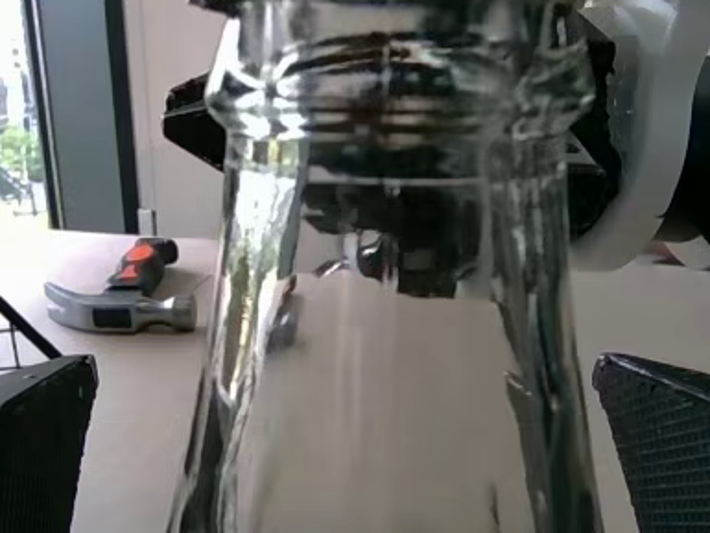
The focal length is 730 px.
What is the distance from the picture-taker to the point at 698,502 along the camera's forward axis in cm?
7.9

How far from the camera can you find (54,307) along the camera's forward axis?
444 millimetres

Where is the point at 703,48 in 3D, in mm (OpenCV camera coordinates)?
(66, -41, 149)

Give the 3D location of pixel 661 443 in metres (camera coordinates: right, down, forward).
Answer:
(0.036, 0.021, 0.087)

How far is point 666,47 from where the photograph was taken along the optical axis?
14.7cm

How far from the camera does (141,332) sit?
43.1 cm

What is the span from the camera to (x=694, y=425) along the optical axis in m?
0.081

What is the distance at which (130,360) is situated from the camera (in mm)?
390

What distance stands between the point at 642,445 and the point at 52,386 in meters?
0.072

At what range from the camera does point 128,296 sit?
44.2 cm

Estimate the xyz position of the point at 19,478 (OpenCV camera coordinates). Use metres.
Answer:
(-0.034, 0.021, 0.069)

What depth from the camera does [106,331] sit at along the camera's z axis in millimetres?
433

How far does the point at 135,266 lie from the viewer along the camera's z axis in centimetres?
48.1
